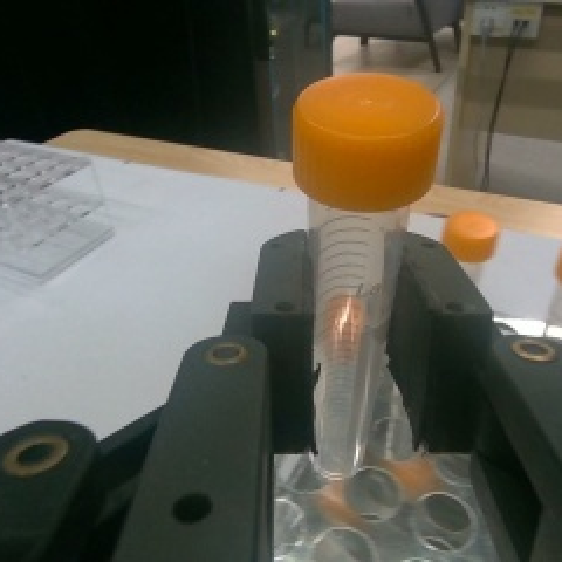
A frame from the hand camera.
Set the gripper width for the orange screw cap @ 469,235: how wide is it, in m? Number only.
0.02

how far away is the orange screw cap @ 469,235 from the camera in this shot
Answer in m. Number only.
0.19

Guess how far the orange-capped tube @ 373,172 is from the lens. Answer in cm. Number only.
7

